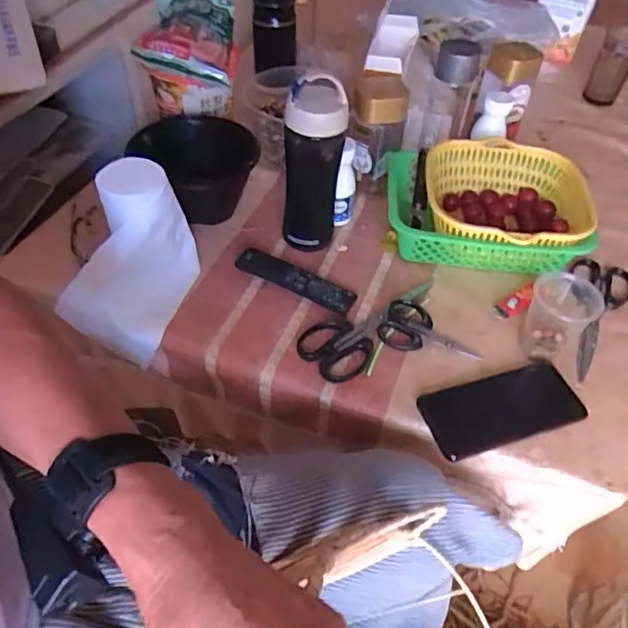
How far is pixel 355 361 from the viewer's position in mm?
589

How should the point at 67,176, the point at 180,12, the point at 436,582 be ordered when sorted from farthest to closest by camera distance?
1. the point at 67,176
2. the point at 180,12
3. the point at 436,582

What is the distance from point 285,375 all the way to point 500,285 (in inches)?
11.69

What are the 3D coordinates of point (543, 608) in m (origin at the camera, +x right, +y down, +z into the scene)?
(0.355, 0.456, 0.829)

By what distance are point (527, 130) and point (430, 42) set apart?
0.228 metres

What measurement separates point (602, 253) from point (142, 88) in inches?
28.29

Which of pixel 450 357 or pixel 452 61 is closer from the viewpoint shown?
pixel 450 357

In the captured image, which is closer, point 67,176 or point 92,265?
point 92,265

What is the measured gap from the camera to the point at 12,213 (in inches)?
32.73

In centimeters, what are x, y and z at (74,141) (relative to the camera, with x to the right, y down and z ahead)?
(-39.8, -28.6, 92.6)

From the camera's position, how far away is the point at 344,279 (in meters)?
0.686

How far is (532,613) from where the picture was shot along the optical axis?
822mm

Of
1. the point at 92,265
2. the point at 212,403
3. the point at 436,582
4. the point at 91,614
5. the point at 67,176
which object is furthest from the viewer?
the point at 67,176

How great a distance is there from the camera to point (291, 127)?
1.936 feet

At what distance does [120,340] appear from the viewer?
23.96 inches

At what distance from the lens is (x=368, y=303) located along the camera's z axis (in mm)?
648

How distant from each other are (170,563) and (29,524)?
104 millimetres

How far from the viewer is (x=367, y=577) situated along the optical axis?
1.512 feet

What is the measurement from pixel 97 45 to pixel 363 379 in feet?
2.318

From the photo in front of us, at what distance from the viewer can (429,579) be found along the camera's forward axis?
18.40 inches

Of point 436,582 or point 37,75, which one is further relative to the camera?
point 37,75

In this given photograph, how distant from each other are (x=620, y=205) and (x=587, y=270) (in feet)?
0.532

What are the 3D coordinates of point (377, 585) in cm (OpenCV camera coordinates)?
(5.5, 23.5, 46.4)
